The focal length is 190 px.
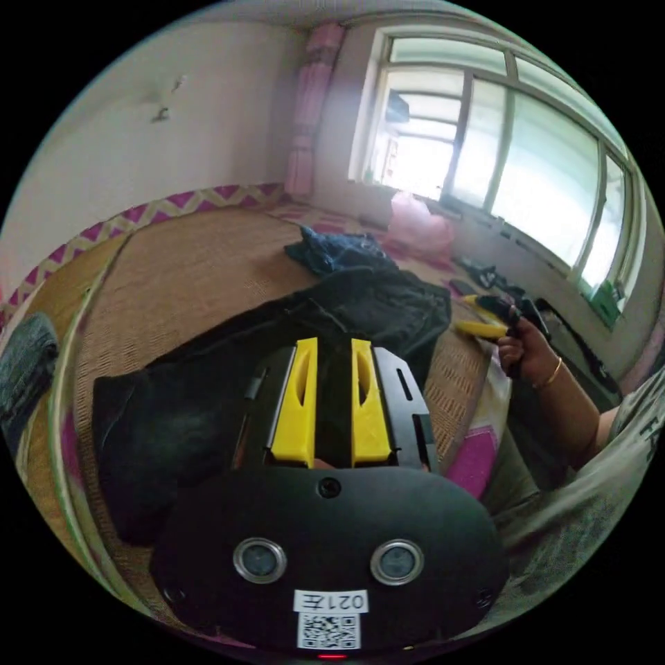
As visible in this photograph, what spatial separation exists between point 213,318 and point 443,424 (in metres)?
0.417

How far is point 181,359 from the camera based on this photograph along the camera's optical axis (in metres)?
0.243

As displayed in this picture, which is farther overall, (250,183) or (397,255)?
(250,183)

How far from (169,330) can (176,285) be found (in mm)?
184

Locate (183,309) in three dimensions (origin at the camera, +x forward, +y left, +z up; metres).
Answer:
(0.326, 0.309, 0.061)

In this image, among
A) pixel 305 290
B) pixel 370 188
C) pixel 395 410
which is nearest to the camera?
pixel 395 410

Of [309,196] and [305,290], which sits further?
[309,196]

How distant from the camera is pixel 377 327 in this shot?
1.155 feet

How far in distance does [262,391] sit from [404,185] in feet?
5.344

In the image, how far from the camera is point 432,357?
0.335 m

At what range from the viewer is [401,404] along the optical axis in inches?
3.09

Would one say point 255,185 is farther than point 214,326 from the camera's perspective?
Yes

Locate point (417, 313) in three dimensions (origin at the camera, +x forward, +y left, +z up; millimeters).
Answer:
(401, -176, 55)

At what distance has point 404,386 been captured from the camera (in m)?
0.089

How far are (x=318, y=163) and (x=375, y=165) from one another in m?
0.529

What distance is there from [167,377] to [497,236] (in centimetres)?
145.7

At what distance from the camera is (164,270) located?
0.432 meters

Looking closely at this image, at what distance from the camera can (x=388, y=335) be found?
1.106 feet

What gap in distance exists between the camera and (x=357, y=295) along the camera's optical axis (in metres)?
0.422

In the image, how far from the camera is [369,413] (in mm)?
76

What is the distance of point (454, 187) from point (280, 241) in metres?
1.182

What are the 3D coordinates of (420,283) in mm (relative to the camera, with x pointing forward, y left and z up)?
(498, -231, 152)

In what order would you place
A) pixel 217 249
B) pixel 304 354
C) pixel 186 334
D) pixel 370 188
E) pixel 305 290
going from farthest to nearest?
pixel 370 188 → pixel 217 249 → pixel 305 290 → pixel 186 334 → pixel 304 354
